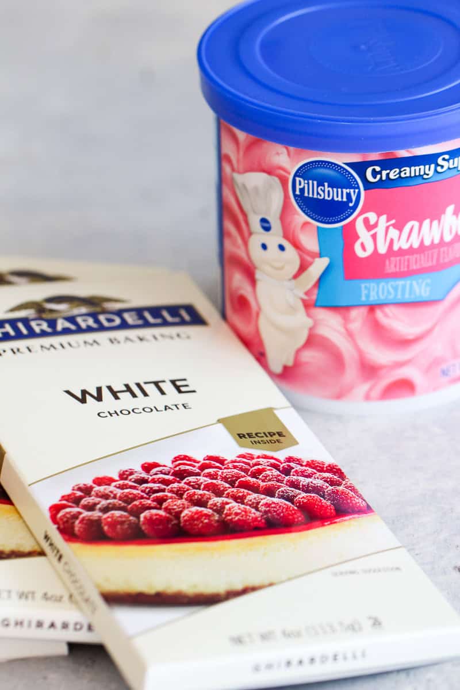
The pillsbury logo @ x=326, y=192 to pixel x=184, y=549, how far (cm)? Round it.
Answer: 12 cm
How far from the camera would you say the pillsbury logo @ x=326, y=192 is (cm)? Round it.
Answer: 46 cm
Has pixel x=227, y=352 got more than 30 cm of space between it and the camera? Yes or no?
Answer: Yes
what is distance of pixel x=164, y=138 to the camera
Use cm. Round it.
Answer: 65 cm
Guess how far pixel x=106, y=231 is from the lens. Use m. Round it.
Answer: 0.61 m
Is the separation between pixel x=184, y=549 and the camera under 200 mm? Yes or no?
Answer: No
